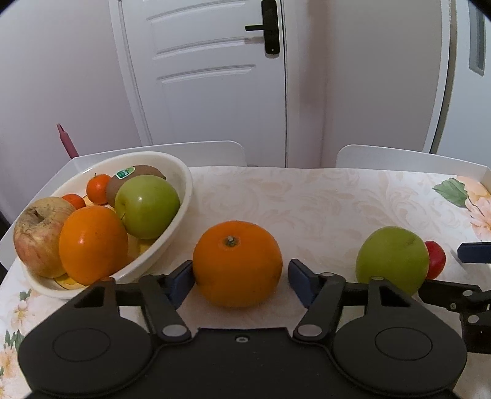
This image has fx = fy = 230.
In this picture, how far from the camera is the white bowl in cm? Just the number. 23.1
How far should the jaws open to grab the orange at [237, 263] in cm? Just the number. 5.3
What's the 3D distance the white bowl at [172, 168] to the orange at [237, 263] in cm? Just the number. 15.0
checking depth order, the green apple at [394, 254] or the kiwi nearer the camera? green apple
